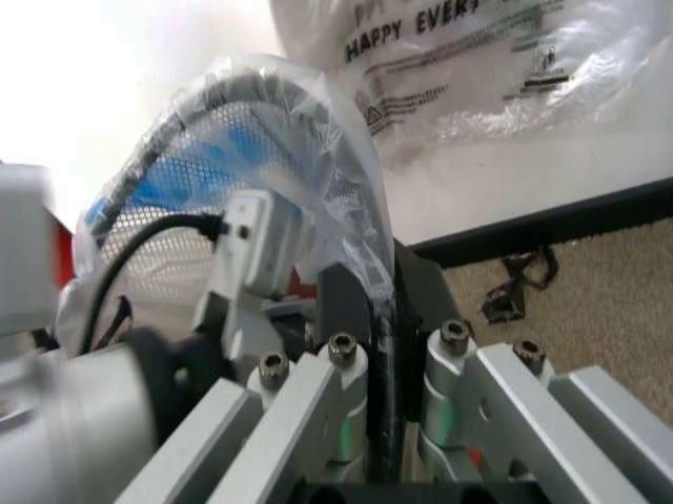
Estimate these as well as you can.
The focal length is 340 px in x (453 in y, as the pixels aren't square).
In this image, which is closer: the point at (579, 236) or the point at (102, 458)?
Answer: Out of the point at (579, 236) and the point at (102, 458), closest to the camera is the point at (102, 458).
Give me the range from the camera to the point at (514, 382). Answer in m.
Answer: The camera is separated from the point at (514, 382) by 0.069 metres.
Please identify which of the point at (443, 40) and the point at (56, 173) is nearest the camera.
Answer: Of the point at (443, 40) and the point at (56, 173), the lower depth value goes to the point at (443, 40).
What's the range from the camera to the point at (84, 59)? Answer in m.
Answer: The camera is separated from the point at (84, 59) by 0.477 metres.
The point at (373, 259) is less than 0.2 metres from camera, true? (Y/N)
Answer: Y
What's the length of the vector from the point at (443, 40) to the point at (56, 173)? Answer in m.
Answer: The 3D distance between the point at (443, 40) and the point at (56, 173) comes to 0.689 metres.
